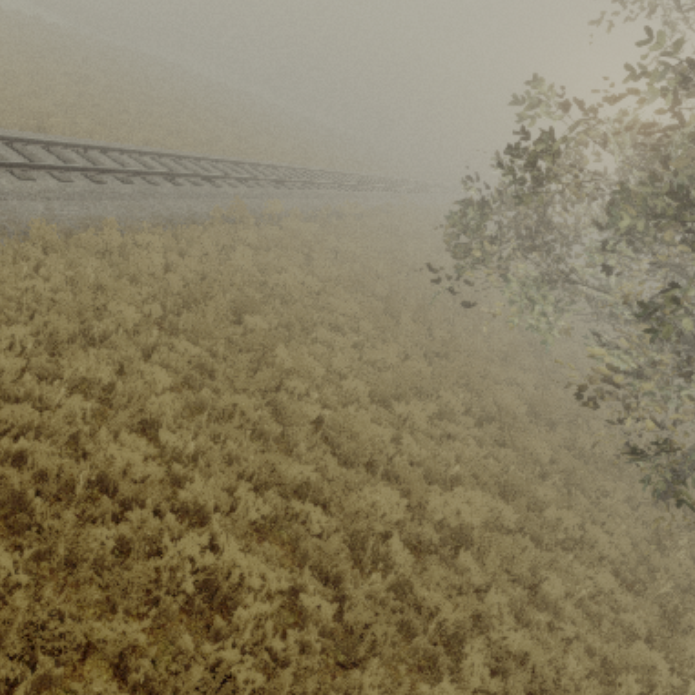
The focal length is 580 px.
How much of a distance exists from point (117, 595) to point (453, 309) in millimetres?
15791

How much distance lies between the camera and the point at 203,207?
53.2ft

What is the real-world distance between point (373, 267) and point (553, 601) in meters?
12.0

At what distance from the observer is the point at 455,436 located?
12.3m

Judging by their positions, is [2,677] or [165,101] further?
[165,101]

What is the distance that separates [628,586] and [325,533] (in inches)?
245

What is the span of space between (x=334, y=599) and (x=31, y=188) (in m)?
9.75

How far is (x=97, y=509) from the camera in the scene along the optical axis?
20.3ft

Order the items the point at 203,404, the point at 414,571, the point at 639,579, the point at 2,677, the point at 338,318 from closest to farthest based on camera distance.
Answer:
the point at 2,677 → the point at 414,571 → the point at 203,404 → the point at 639,579 → the point at 338,318

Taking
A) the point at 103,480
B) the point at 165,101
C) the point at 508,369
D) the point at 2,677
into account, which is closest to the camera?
the point at 2,677

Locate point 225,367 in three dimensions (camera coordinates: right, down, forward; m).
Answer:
(-1.98, 0.30, 9.17)

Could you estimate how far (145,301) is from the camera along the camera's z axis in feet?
34.8

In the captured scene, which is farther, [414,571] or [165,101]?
[165,101]

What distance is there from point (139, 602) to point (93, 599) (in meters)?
0.45

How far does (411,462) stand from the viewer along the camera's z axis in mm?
10515

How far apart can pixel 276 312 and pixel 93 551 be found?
7750 mm

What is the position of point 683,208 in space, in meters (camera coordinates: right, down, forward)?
(4.16, -1.81, 8.03)

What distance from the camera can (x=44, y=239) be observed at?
993 cm

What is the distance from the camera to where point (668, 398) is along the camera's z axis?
10436 mm

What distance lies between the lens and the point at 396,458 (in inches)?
395

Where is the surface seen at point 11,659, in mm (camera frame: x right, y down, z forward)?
(-2820, 2593, 4782)

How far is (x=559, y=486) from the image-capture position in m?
12.5

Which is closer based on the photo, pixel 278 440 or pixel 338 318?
pixel 278 440
